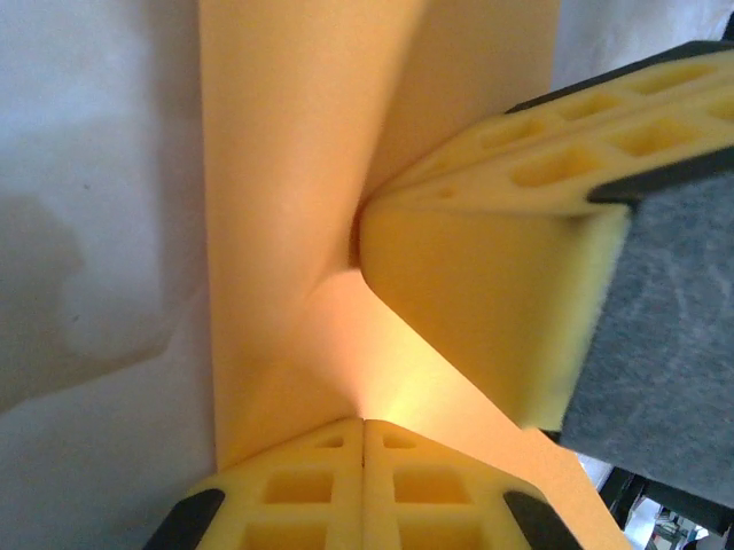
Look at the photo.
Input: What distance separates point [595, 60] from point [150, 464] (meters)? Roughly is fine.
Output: 0.14 m
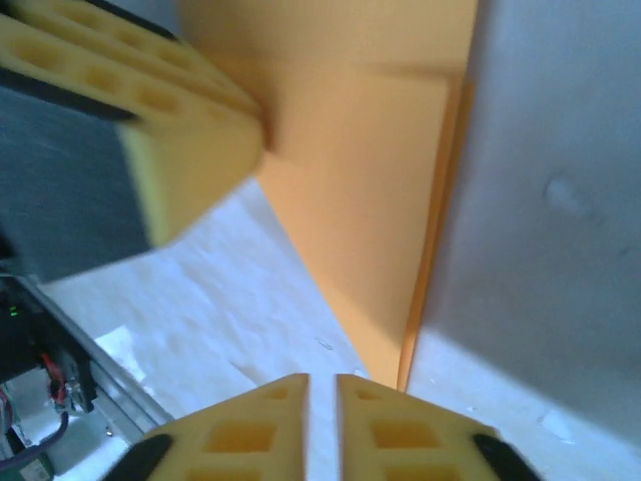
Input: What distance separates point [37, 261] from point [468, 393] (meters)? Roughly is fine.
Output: 0.12 m
